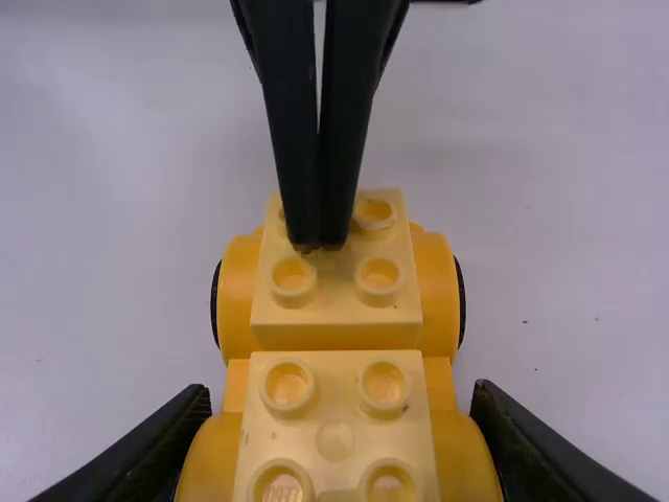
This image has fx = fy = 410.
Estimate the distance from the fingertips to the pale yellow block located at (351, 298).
The gap between the jaw tips and the pale yellow block located at (351, 298) is about 0.030 m.
